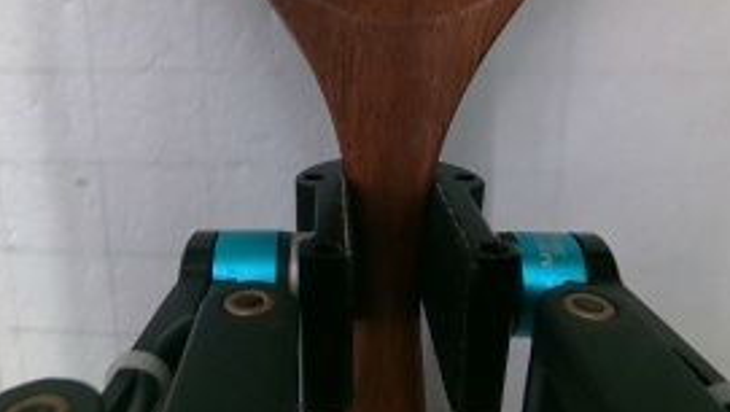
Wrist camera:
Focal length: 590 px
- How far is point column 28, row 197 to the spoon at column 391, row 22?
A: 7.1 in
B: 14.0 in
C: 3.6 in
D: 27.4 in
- C: 3.6 in
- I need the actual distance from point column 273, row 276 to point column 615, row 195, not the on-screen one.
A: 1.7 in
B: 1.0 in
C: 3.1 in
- C: 3.1 in
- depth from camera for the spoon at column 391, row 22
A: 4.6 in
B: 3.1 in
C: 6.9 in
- B: 3.1 in
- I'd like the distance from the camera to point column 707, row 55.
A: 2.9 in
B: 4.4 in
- B: 4.4 in
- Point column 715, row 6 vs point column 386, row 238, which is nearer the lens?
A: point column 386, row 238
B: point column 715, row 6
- A: point column 386, row 238
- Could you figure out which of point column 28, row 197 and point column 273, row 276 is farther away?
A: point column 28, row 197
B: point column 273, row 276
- A: point column 28, row 197
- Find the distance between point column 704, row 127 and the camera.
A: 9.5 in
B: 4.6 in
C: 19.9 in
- B: 4.6 in
